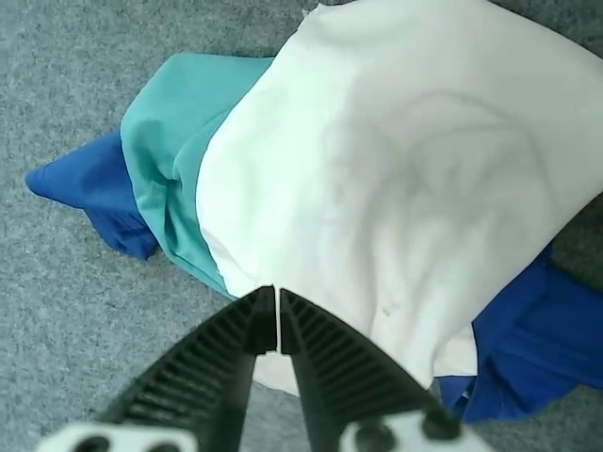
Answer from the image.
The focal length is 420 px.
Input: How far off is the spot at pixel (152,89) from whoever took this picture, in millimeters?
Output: I'd estimate 229 millimeters.
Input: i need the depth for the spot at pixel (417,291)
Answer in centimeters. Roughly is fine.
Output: That's 21 centimeters.
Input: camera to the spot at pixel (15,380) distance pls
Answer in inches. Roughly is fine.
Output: About 13 inches.
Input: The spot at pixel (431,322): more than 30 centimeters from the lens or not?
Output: No.
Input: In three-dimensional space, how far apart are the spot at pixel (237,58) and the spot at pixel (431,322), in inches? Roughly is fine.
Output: My estimate is 7 inches.
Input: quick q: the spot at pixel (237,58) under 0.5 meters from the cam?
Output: Yes.
